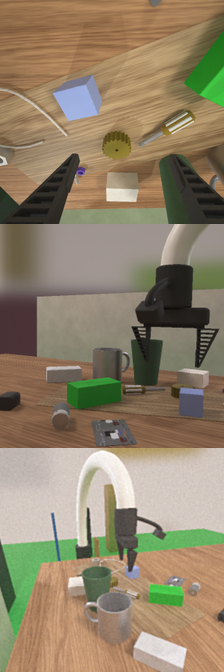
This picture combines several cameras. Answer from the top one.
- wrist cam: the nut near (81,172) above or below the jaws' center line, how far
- Estimate: 137 mm down.
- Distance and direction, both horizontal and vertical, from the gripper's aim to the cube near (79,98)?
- Move the gripper 49 mm left and 53 mm up.
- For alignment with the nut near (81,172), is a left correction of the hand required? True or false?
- true
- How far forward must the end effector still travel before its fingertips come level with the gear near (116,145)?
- The gear near (116,145): 53 mm.
